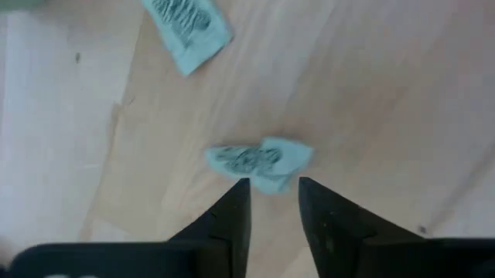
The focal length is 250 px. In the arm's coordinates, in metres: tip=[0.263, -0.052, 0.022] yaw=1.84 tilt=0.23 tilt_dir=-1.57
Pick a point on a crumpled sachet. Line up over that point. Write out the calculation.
Crumpled sachet: at (259, 161)
Spot straight below the gripper: (280, 158)
Gap right in the picture ≈ -0.012 m
Gap up in the picture ≈ -0.002 m
Picture right, in the arm's axes = (cos(yaw), sin(yaw)) = (cos(1.84), sin(1.84)) = (-0.266, 0.964)
Picture up, in the arm's axes = (-sin(yaw), cos(yaw)) = (-0.964, -0.266)
Move = gap right × picture right + gap up × picture up = -0.012 × (-0.266, 0.964) + (-0.002) × (-0.964, -0.266) = (0.005, -0.011) m
Goal = tip + move = (0.263, -0.052) + (0.005, -0.011) = (0.268, -0.063) m
Distance to move = √(0.005² + (-0.011)²) = 0.012 m
Lined up before the move (within 0.02 m)? 0.012 < 0.02, so yes
